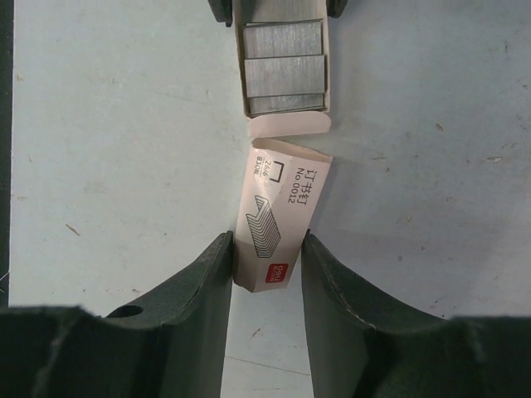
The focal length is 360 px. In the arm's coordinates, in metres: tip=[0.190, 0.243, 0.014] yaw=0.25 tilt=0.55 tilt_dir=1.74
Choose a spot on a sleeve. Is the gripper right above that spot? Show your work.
Sleeve: at (276, 220)
Where the gripper would land: (266, 239)
Error right in the image ≈ 0.003 m
Error up in the image ≈ 0.017 m
Image right, in the arm's axes = (cos(yaw), sin(yaw)) = (cos(0.25), sin(0.25)) = (0.969, 0.247)
Image up, in the arm's axes = (-sin(yaw), cos(yaw)) = (-0.247, 0.969)
Move = error right × image right + error up × image up = 0.003 × (0.969, 0.247) + 0.017 × (-0.247, 0.969) = (-0.001, 0.017) m
New position = tip + move = (0.190, 0.243) + (-0.001, 0.017) = (0.189, 0.260) m
Length of the move = √((-0.001)² + 0.017²) = 0.017 m
Lined up (within 0.02 m)? 0.017 < 0.02, so yes
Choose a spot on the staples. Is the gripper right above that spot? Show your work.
Staples: at (284, 62)
Where the gripper would land: (266, 239)
Error right in the image ≈ 0.006 m
Error up in the image ≈ 0.070 m
Image right, in the arm's axes = (cos(yaw), sin(yaw)) = (cos(0.25), sin(0.25)) = (0.969, 0.247)
Image up, in the arm's axes = (-sin(yaw), cos(yaw)) = (-0.247, 0.969)
Move = error right × image right + error up × image up = 0.006 × (0.969, 0.247) + 0.070 × (-0.247, 0.969) = (-0.011, 0.069) m
New position = tip + move = (0.190, 0.243) + (-0.011, 0.069) = (0.179, 0.312) m
Length of the move = √((-0.011)² + 0.069²) = 0.070 m
Lined up (within 0.02 m)? 0.070 ≥ 0.02, so no
